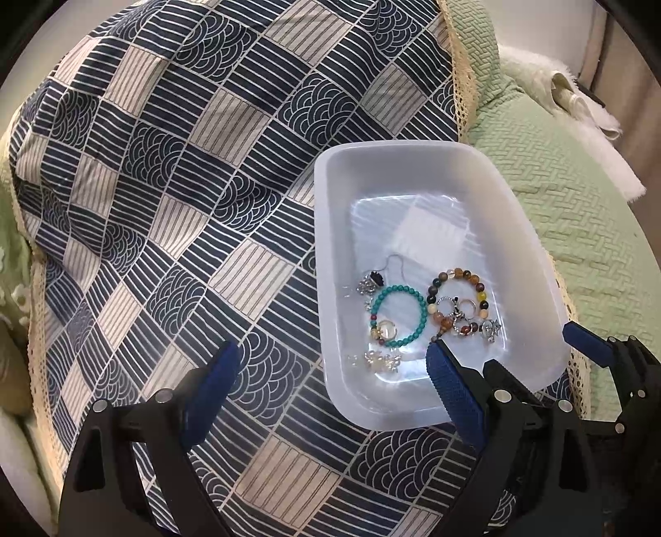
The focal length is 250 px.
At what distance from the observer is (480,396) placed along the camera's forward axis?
0.213ft

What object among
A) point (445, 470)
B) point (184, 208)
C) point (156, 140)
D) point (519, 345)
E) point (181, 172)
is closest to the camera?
point (445, 470)

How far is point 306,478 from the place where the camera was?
16.6 centimetres

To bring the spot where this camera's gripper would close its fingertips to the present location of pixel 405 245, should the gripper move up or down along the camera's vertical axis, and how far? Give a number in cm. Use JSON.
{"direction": "up", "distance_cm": 6.6}

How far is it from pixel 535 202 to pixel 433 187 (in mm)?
139

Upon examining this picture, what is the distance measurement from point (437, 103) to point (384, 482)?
0.43m

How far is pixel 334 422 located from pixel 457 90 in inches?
15.64

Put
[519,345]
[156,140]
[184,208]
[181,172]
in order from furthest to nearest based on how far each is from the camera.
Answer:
[184,208] > [181,172] > [156,140] > [519,345]

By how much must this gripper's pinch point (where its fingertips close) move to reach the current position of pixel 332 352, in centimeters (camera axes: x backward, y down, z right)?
(-3.1, 1.6, 0.2)

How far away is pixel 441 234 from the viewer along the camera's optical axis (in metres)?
0.28

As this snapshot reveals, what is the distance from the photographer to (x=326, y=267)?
192 mm

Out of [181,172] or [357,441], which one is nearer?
[357,441]

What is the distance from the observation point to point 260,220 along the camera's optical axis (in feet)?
0.99

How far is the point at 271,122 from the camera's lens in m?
0.25

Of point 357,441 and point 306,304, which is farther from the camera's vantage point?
point 306,304

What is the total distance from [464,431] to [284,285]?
0.715 ft

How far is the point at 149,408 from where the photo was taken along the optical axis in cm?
5.7

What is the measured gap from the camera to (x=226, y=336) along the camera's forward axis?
0.23m

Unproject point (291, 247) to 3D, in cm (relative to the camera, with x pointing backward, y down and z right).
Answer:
(-28.1, -3.0, -4.2)

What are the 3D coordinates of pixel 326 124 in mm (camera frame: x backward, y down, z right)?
(-254, -171, -3)

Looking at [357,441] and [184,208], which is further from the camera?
[184,208]

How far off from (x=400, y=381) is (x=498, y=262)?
0.544 feet

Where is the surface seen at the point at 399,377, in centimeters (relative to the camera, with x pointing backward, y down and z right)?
(-20.8, 9.2, 6.2)

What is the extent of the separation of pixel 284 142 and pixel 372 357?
24.8 centimetres

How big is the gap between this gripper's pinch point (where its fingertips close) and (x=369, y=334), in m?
0.11

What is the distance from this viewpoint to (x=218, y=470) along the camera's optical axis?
166 millimetres

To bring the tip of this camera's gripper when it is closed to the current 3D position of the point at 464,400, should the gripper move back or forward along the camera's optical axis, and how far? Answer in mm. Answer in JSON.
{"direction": "back", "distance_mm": 60}
